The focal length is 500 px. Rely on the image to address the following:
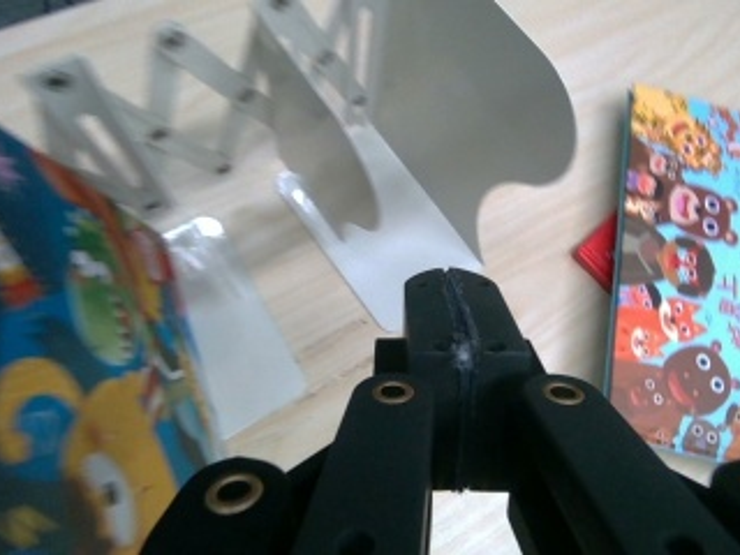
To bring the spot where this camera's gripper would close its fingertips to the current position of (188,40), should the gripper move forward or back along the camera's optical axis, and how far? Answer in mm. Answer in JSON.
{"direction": "forward", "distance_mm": 105}

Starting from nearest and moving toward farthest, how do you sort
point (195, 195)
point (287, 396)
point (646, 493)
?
point (646, 493), point (287, 396), point (195, 195)

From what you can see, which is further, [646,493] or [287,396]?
[287,396]

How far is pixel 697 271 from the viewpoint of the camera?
1.069ft

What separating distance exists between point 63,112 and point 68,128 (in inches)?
0.45

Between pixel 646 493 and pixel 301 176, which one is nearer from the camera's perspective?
pixel 646 493

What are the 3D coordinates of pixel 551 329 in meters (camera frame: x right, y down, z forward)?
(0.126, 0.036, 0.341)

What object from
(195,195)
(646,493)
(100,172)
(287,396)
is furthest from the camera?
(195,195)

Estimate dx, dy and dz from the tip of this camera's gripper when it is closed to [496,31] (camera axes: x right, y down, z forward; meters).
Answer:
(0.037, -0.113, 0.098)

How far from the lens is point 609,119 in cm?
39.6

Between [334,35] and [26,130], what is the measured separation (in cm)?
23.0

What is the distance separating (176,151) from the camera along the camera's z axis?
0.926ft

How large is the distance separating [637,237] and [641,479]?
32.1 centimetres

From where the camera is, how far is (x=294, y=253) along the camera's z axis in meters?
0.343

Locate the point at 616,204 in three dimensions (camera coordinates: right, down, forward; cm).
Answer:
(19.0, -5.6, 37.3)

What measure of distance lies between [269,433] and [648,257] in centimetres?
27.2

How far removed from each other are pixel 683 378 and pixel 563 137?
0.189 metres

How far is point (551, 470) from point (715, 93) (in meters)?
0.484

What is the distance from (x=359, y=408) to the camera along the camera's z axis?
0.069 metres

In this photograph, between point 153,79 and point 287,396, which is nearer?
point 153,79

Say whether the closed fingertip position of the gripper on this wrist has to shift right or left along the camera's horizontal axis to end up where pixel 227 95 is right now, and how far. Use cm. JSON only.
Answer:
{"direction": "left", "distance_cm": 9.0}

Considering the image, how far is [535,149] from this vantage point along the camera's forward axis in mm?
234

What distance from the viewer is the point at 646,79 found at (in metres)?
0.411

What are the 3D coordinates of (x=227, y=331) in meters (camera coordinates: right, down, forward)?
(-0.089, 0.034, 0.324)

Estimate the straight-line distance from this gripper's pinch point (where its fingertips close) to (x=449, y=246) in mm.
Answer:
244

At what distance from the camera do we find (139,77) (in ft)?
1.233

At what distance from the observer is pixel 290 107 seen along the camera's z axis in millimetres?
254
